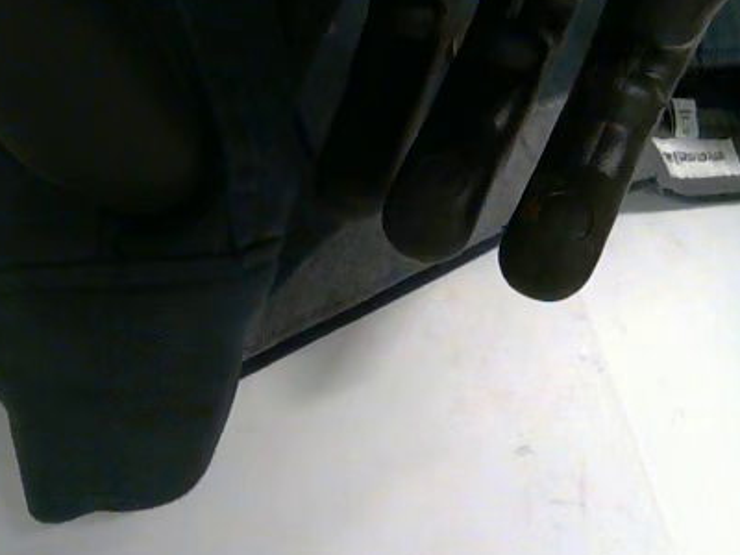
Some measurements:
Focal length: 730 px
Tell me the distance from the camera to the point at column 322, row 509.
~16.5 cm
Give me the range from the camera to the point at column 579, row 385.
~23.0 cm
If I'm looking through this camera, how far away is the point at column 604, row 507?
~22.2 cm
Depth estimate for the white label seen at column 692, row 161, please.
~28.4 cm
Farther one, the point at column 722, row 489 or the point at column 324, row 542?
The point at column 722, row 489
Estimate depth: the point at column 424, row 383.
~19.2 cm
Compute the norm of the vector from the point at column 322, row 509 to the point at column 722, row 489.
~16.7 cm
